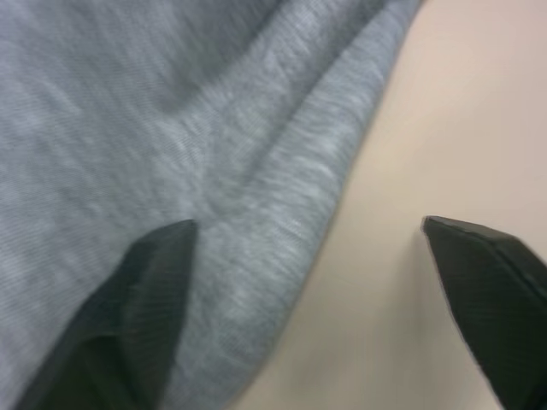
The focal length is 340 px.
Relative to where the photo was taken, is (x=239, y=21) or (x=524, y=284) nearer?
(x=524, y=284)

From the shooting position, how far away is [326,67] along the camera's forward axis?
3.94 inches

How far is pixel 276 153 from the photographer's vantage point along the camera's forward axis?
9.9 cm

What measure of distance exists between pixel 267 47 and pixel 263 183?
0.129 feet

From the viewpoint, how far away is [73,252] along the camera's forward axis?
0.08 m

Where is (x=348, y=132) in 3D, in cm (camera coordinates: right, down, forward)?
(2.2, -2.1, 9.7)

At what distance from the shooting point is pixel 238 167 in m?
0.10

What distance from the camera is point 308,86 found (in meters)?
0.10

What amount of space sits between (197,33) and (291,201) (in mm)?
52

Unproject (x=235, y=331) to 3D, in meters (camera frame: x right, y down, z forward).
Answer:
(-0.010, 0.033, 0.089)

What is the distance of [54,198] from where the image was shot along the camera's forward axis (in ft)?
0.27

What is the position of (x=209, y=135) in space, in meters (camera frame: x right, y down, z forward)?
(-0.019, -0.021, 0.101)

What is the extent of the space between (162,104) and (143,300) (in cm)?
5.7

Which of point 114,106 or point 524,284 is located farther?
point 114,106

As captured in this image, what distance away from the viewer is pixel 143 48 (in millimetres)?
87

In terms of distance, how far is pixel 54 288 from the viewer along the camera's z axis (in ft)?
0.26

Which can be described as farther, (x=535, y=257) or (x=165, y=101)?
(x=165, y=101)

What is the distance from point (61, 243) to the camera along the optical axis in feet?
0.27

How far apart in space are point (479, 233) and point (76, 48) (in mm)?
107

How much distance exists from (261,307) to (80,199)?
0.179 ft

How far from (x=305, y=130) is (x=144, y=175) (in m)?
0.05
